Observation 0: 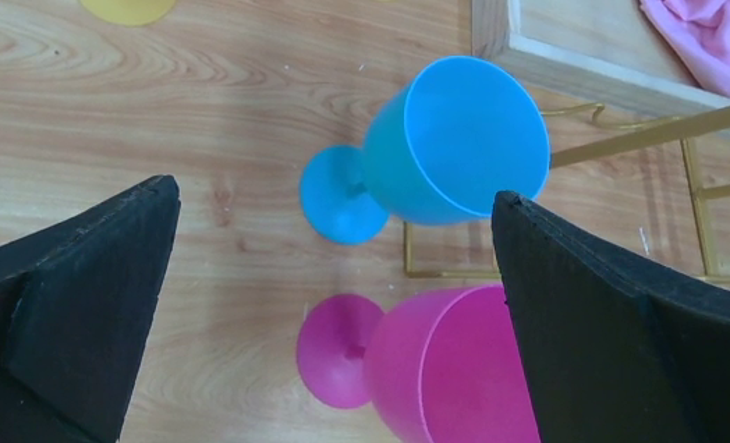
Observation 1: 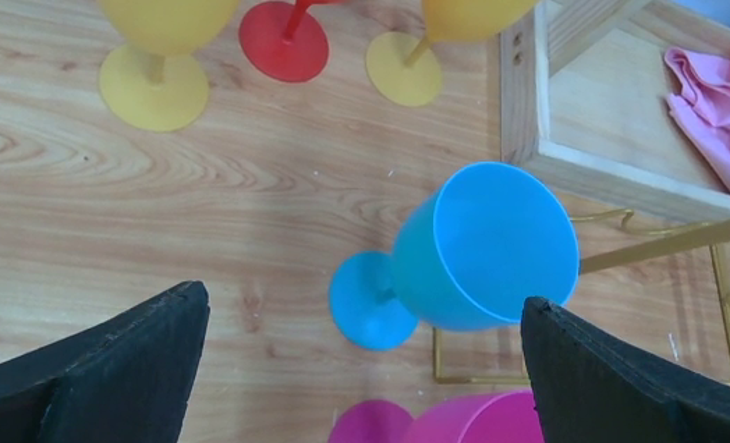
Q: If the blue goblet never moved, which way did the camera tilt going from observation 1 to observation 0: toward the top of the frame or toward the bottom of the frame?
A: toward the bottom of the frame
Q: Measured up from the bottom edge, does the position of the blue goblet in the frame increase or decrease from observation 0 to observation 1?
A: decrease
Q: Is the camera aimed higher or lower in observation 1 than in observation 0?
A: higher
